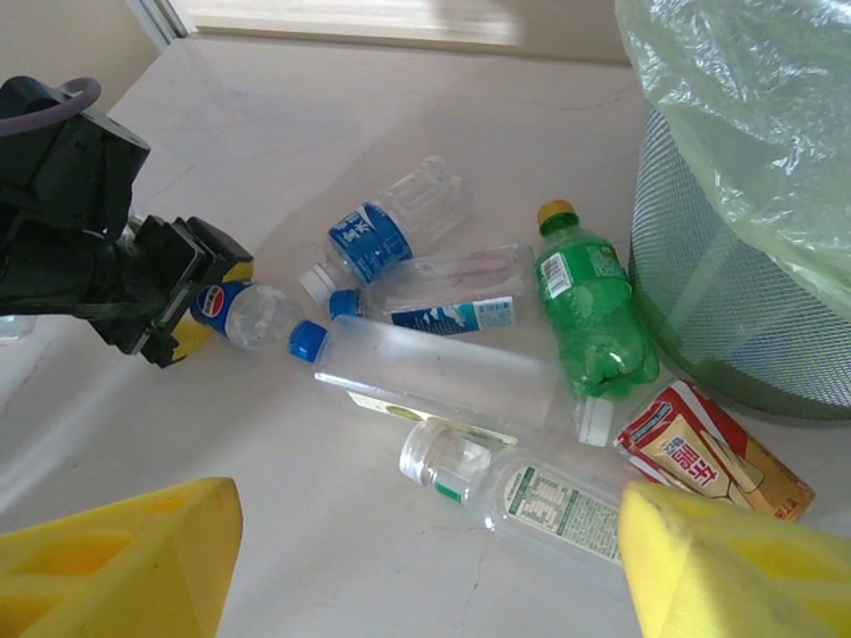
If a robot told to pick up whichever of the bottle at [607, 348] or the blue cap at [309, 335] is on the left grabbed the wrong one, which did it grab? -> The bottle
Numbering them 1 and 2 from the left in this photo, which gets number 1, the bottle at [607, 348] or the blue cap at [309, 335]? -> The blue cap
